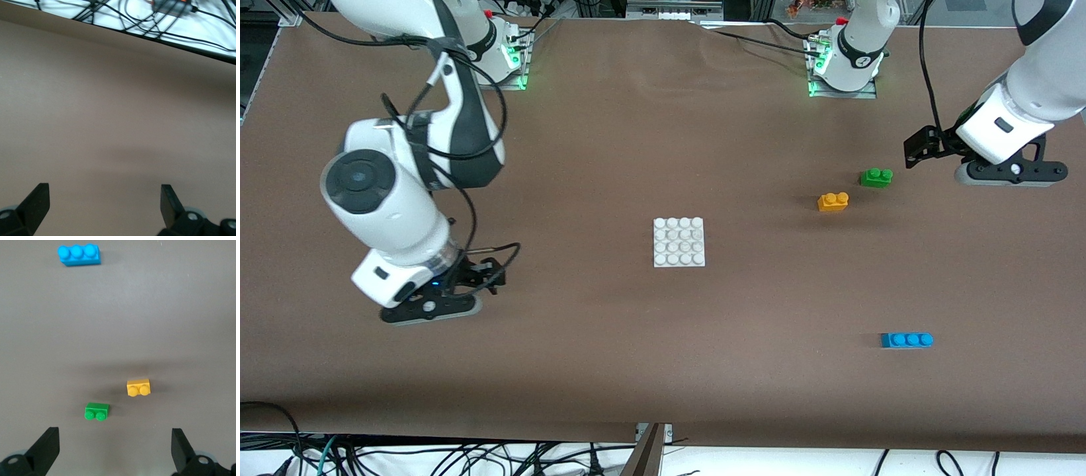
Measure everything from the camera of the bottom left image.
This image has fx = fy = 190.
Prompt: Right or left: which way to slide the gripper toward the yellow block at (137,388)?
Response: Right

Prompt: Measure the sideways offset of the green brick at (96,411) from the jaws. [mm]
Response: Left by 77 millimeters

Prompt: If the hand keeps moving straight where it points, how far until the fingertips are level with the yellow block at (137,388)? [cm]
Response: 35.4 centimeters

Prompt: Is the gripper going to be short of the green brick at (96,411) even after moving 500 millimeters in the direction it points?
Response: No

